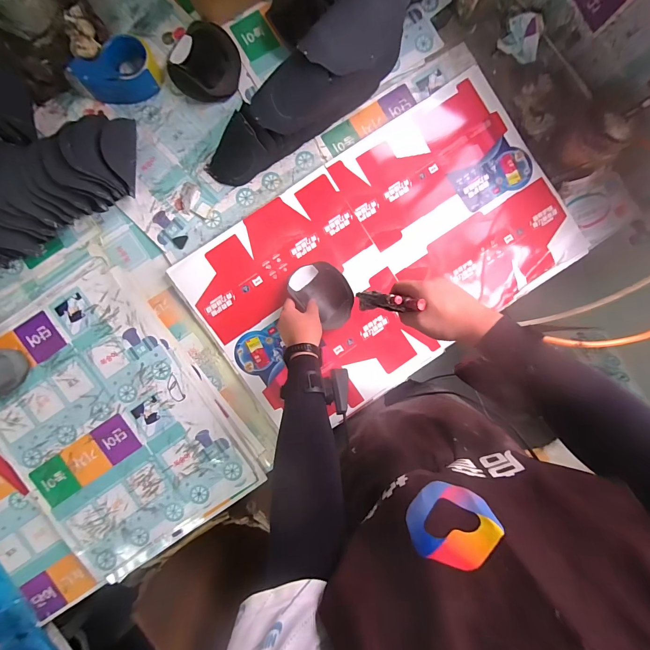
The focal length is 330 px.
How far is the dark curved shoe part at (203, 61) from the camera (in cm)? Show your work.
Edges: (203, 20), (203, 102)
Physical span ≈ 16.9 cm
Apparent span = 102 - 20 = 82 px
Depth = focal length · physical span / apparent span = 330 · 16.9 / 82 = 68.0 cm
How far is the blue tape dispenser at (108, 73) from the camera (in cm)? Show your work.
Edges: (66, 69), (163, 70)
Physical span ≈ 19.0 cm
Apparent span = √((163 - 66)² + (70 - 69)²) = 97 px
Depth = focal length · physical span / apparent span = 330 · 19.0 / 97 = 64.6 cm
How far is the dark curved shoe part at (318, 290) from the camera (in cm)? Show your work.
Edges: (294, 271), (350, 317)
Physical span ≈ 14.4 cm
Apparent span = √((350 - 294)² + (317 - 271)²) = 72 px
Depth = focal length · physical span / apparent span = 330 · 14.4 / 72 = 66.0 cm
